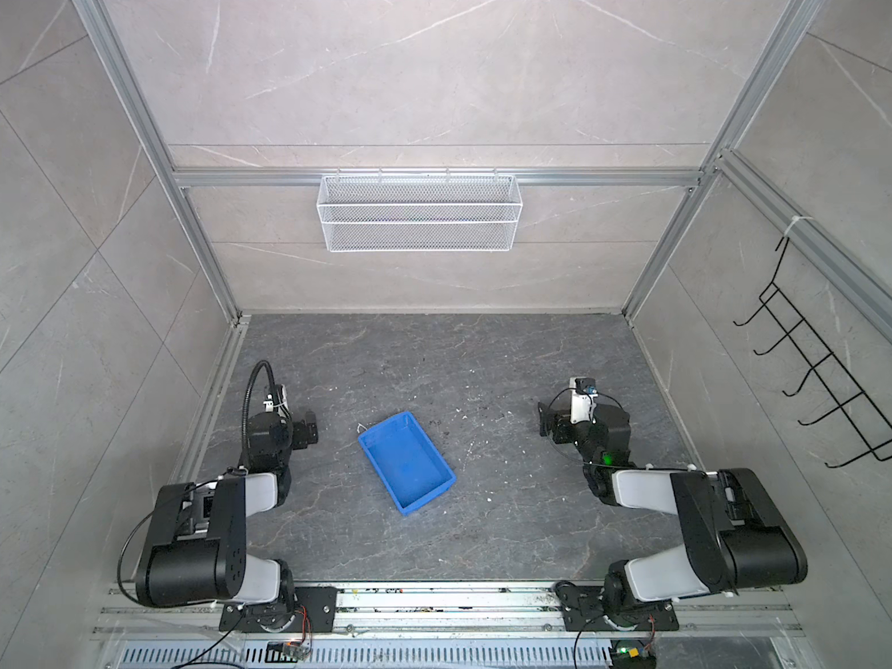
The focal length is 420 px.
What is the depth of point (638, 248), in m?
1.11
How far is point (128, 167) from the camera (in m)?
0.84
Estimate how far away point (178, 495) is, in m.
0.48
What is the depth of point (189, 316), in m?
1.04
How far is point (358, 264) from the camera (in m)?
1.14
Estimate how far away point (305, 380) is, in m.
1.08
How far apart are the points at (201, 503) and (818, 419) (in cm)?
94.1
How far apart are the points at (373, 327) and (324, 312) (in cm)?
17.2
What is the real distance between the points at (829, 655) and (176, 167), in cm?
153.5
